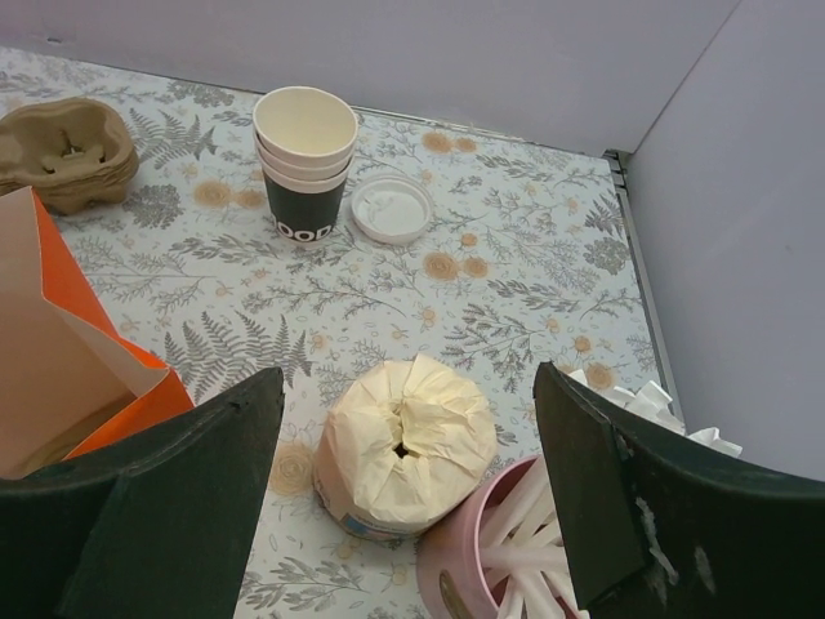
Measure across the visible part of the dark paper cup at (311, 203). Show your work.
Real size ~ 6.7 cm
Edges: (270, 202), (339, 204)
Apparent size = sqrt((339 - 270)**2 + (204 - 202)**2) = 69 px
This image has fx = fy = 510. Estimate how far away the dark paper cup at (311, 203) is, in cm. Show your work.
Depth = focal length * real size / apparent size = 510 * 6.7 / 69 = 49.5 cm
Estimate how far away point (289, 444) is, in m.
0.431
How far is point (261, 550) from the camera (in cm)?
38.7
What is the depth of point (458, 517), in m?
0.318
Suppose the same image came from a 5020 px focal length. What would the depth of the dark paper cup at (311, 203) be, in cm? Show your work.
Depth = focal length * real size / apparent size = 5020 * 6.7 / 69 = 487.4 cm
